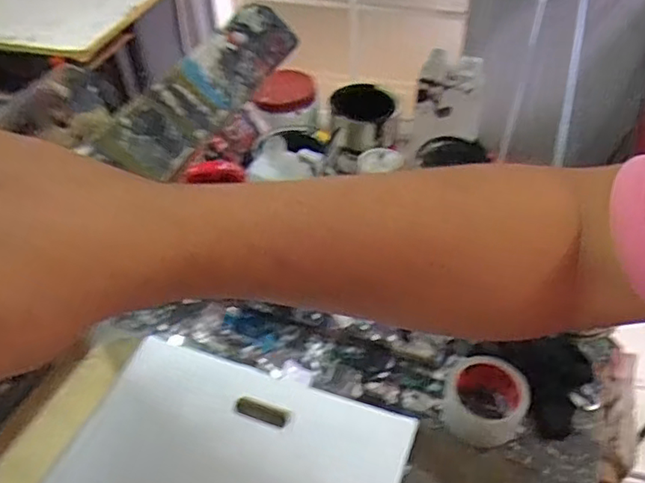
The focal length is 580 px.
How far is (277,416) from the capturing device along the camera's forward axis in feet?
2.23

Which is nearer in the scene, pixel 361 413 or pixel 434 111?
pixel 361 413

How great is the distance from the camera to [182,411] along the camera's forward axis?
682 mm

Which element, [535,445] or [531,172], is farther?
[535,445]

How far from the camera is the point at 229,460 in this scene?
662mm

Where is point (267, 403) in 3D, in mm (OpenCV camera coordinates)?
(-65, 194, 687)

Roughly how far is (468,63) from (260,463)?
23.93 inches

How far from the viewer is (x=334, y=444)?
25.76 inches

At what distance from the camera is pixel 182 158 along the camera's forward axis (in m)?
0.29

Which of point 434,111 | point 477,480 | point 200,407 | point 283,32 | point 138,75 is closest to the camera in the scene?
point 283,32

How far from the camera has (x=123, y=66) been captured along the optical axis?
90.18 inches

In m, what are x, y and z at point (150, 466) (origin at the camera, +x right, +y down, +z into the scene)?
(-0.194, 0.256, 0.660)

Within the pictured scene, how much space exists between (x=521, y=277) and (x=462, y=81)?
1.934 feet

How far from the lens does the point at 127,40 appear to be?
7.170ft

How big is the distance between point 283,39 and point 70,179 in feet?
0.65

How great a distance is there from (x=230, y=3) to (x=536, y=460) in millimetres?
2186

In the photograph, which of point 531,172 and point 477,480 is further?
point 477,480

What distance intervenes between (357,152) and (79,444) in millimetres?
546

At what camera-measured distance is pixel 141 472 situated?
25.86 inches

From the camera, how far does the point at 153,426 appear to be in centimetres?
67.7

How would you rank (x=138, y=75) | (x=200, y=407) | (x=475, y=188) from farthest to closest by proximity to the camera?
(x=138, y=75)
(x=200, y=407)
(x=475, y=188)

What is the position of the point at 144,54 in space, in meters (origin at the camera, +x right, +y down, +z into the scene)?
(-0.651, -0.686, 2.232)

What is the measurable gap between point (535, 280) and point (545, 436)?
0.44 metres
